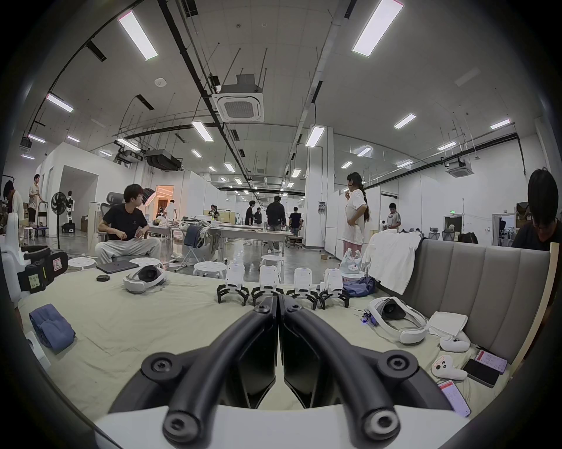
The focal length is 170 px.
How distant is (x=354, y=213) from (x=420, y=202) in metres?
6.60

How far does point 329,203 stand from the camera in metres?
5.70

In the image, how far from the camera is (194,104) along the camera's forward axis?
4374 mm

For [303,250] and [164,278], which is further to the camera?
[303,250]

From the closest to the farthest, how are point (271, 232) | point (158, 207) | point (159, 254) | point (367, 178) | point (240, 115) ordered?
1. point (159, 254)
2. point (271, 232)
3. point (240, 115)
4. point (158, 207)
5. point (367, 178)

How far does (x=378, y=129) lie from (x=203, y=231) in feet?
24.00

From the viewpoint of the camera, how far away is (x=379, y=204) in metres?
2.96

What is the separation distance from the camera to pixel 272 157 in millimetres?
7990

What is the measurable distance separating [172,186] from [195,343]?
779.7 centimetres

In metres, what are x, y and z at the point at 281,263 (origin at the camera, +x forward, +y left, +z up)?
(1.958, 0.003, -0.465)

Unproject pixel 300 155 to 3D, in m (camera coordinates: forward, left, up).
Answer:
(7.013, -0.841, 3.116)

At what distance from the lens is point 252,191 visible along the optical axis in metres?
8.01

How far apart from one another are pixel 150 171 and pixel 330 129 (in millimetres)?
8487

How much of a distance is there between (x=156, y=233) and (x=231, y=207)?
5988 millimetres

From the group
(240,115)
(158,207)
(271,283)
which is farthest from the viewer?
(158,207)

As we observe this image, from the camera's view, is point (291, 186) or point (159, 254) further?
point (291, 186)

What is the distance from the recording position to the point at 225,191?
8096 millimetres

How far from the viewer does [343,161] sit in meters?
7.09

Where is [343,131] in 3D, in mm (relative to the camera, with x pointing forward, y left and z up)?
(6193, -2692, 4073)

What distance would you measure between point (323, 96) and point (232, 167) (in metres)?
5.33

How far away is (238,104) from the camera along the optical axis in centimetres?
278.8

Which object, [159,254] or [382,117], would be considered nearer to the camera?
[159,254]

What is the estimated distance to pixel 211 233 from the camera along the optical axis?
2.29m
